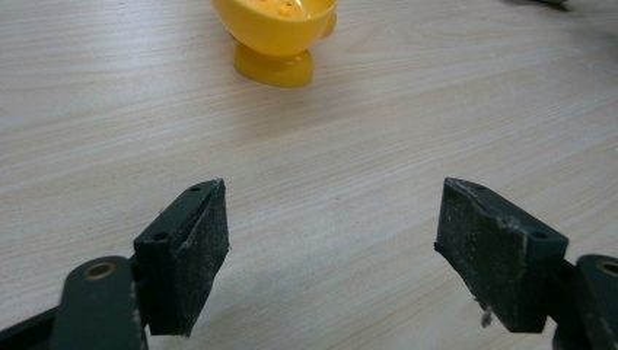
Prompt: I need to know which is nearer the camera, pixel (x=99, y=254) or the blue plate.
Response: Not in the image

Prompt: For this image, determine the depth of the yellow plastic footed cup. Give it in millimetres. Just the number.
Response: 145

